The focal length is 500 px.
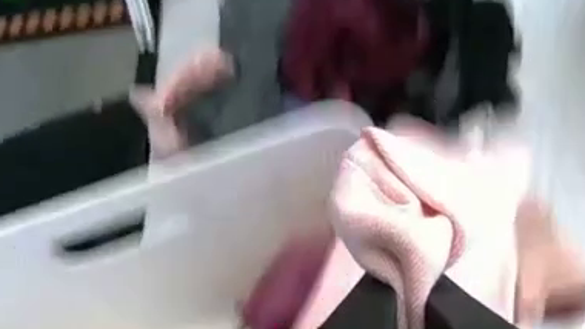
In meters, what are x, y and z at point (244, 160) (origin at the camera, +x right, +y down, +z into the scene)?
(-0.026, -0.002, 0.287)

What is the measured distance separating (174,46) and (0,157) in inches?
9.26

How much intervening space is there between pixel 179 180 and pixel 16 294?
0.449 feet

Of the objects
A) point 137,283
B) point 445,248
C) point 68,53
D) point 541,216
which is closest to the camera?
point 445,248

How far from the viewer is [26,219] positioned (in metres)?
0.283

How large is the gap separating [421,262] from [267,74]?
1.372 ft

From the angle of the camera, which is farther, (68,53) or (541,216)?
(68,53)

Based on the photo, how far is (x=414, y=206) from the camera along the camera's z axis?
0.336 ft

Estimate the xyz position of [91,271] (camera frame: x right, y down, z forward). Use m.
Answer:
(-0.126, 0.069, 0.332)

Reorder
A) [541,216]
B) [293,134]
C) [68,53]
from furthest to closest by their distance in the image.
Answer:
[68,53]
[541,216]
[293,134]

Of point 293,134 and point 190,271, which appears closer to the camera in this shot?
point 293,134

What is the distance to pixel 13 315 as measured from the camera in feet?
1.123

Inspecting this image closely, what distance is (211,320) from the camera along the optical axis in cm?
42.6

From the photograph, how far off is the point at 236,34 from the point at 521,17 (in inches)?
12.73

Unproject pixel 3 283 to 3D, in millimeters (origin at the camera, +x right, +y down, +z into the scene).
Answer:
(-170, 72, 315)

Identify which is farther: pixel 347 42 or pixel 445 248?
pixel 347 42

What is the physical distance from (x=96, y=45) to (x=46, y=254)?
43.2 cm

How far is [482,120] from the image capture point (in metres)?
0.501

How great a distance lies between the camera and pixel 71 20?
700 millimetres

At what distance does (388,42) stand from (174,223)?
274 millimetres

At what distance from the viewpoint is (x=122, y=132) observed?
0.593 m

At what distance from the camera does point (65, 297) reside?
1.133 feet

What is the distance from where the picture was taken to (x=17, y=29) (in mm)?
726
